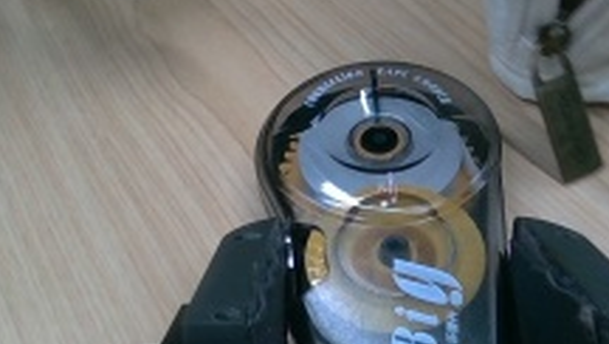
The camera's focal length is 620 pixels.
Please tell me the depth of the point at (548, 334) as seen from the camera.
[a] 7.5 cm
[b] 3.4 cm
[a] 7.5 cm

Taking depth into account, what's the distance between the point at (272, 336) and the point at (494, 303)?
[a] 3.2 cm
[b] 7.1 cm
[a] 3.2 cm

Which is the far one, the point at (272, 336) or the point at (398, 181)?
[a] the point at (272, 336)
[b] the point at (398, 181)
[b] the point at (398, 181)

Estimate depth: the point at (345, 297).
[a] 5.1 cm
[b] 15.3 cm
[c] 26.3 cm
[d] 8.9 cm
[d] 8.9 cm

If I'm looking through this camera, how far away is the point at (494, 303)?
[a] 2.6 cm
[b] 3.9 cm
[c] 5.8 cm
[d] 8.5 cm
[d] 8.5 cm

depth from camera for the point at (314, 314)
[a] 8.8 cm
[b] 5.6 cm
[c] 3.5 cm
[a] 8.8 cm

